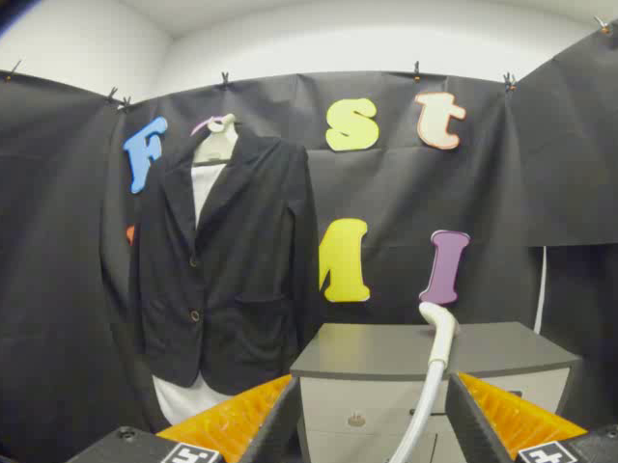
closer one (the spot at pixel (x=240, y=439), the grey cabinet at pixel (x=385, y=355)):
The spot at pixel (x=240, y=439)
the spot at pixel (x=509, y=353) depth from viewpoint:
0.460 meters
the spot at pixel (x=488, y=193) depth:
0.991 meters
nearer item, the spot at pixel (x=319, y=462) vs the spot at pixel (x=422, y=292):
The spot at pixel (x=319, y=462)
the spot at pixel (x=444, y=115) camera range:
1.022 meters
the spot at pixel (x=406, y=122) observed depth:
1.066 meters
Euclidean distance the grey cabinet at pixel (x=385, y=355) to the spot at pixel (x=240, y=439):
0.537 meters
